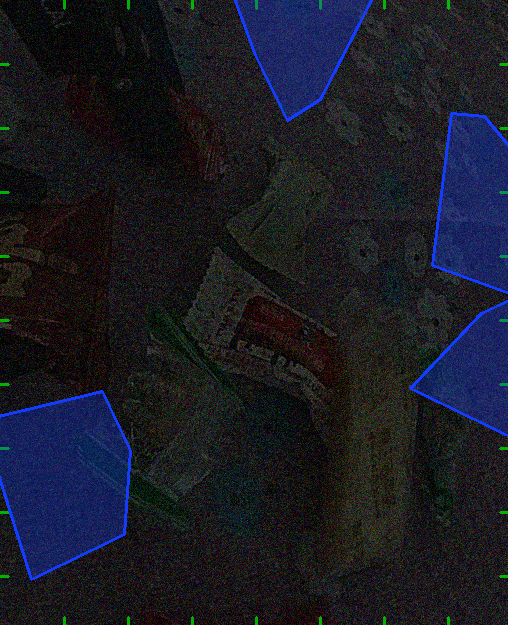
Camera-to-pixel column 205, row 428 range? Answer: 142 mm
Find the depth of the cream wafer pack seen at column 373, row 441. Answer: 171 mm
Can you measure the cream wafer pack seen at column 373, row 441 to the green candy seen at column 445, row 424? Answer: 49 mm
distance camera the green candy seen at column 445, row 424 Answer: 204 mm
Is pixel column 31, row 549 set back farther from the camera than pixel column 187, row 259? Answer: nope
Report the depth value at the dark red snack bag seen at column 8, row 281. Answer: 105 mm
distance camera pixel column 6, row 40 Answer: 167 mm
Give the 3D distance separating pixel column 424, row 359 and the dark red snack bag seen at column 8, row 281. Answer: 168 mm
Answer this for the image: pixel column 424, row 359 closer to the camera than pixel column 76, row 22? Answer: nope
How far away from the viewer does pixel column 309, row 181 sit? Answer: 200 mm
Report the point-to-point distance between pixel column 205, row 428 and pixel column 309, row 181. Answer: 103 mm
